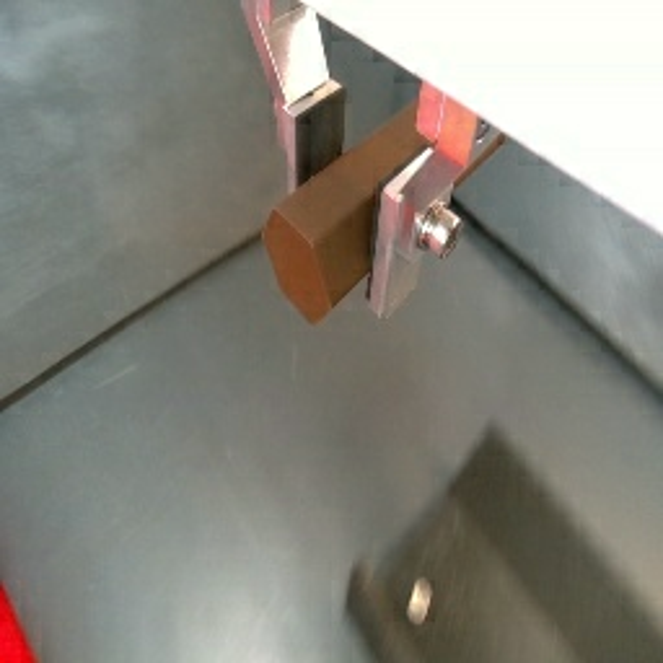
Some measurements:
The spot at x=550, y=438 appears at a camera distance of 10.1 inches.
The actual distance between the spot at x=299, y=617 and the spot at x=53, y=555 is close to 5.6 inches.
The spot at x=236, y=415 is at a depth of 10.4 inches.
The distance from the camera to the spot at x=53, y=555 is 8.9 inches.
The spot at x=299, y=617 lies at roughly 8.4 inches from the camera.
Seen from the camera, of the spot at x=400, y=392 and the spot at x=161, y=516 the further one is the spot at x=400, y=392.
